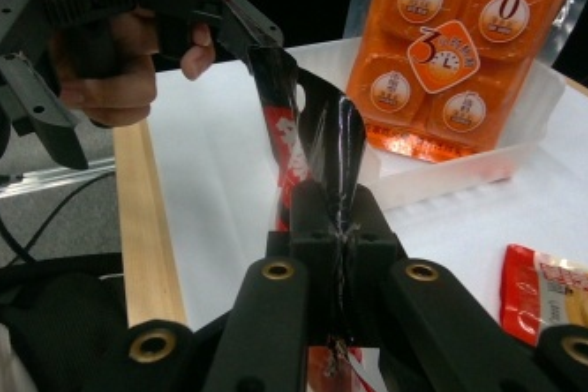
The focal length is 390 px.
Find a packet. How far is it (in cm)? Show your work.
Location: (454, 34)
Opposite edges: (363, 34), (523, 79)
Size in the image = sqrt((523 - 363)**2 + (79 - 34)**2) = 166 px
Real size ~ 14.4 cm
Depth = focal length * real size / size in the image = 390 * 14.4 / 166 = 33.8 cm
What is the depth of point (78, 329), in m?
0.302
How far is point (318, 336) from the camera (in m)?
0.081
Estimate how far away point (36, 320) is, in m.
0.307
